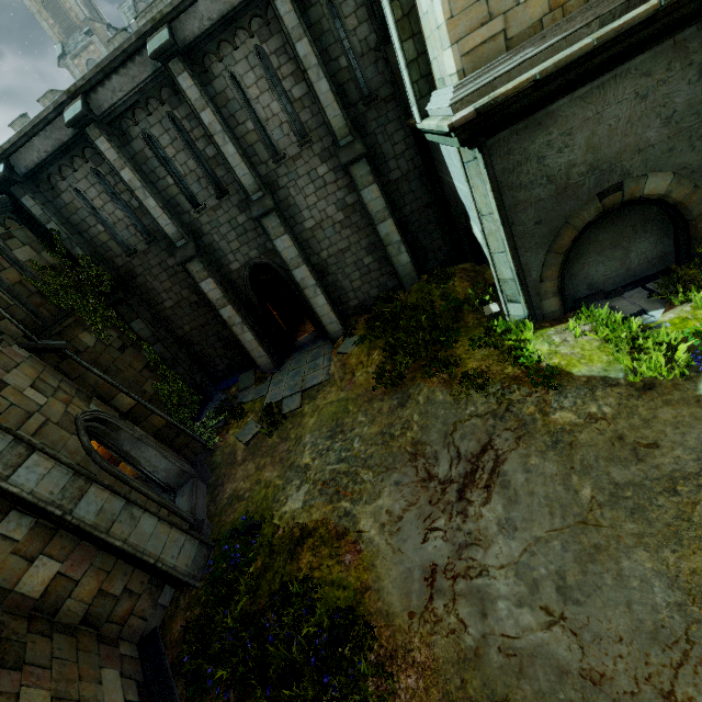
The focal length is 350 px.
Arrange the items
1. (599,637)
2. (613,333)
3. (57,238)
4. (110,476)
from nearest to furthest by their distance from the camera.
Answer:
1. (599,637)
2. (613,333)
3. (110,476)
4. (57,238)

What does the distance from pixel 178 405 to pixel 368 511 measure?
32.3 feet

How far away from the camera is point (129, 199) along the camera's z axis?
1173 cm

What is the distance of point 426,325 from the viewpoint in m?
10.3

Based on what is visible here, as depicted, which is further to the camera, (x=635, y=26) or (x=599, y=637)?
(x=635, y=26)

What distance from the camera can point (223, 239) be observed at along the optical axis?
40.8ft

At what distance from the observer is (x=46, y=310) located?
11.2 m

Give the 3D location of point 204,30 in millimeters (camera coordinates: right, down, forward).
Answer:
(-3856, -8448, 9242)

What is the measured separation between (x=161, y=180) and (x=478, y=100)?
9.96 meters

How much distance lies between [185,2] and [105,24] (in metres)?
44.5

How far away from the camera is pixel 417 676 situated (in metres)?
4.86

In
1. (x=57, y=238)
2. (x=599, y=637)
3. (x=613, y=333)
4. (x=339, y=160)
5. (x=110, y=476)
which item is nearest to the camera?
(x=599, y=637)

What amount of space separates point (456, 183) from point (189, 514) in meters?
11.2

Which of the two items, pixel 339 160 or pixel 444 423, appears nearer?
pixel 444 423

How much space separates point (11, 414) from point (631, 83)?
42.8 ft

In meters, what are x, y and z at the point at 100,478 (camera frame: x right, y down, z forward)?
(-5.63, 2.87, 7.88)

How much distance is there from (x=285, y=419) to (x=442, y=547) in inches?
265

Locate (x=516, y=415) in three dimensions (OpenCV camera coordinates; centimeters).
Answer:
(331, 129, 705)

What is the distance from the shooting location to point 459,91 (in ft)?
20.5

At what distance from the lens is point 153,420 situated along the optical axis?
10805 mm

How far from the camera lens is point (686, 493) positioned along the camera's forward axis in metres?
4.95

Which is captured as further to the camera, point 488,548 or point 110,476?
point 110,476

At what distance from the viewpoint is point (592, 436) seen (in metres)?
6.04
